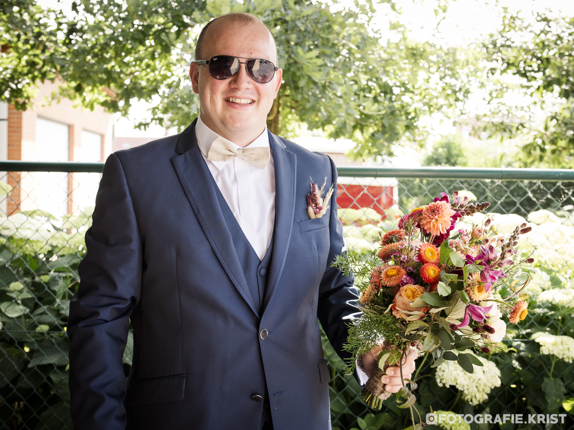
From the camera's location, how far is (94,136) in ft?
51.6

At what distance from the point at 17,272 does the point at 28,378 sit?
647 mm

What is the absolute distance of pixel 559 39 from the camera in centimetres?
620

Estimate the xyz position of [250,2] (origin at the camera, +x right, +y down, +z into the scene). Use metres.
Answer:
(-0.32, -1.88, 3.86)

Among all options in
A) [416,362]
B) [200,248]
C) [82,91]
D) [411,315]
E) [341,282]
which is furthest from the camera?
[82,91]

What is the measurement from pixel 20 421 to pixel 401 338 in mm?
2376

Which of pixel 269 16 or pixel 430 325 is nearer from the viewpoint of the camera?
pixel 430 325

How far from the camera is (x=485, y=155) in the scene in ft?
67.5

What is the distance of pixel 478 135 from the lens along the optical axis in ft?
24.0

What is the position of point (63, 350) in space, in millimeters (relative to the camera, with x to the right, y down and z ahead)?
(-1276, 774, 2494)

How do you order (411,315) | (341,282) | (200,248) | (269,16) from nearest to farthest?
1. (411,315)
2. (200,248)
3. (341,282)
4. (269,16)

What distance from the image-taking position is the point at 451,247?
1.27 m

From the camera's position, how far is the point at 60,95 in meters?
6.66

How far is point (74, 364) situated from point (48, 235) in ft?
5.26

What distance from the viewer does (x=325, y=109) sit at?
4.89 m

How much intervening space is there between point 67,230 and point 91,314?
6.04ft

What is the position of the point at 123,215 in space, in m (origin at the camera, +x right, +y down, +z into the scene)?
(-0.54, 0.00, 1.45)

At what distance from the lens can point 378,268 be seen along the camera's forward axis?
135 centimetres

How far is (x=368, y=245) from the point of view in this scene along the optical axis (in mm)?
2600

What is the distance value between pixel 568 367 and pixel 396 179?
139cm

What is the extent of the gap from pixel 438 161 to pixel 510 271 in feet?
68.4

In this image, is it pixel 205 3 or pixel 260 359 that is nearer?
pixel 260 359
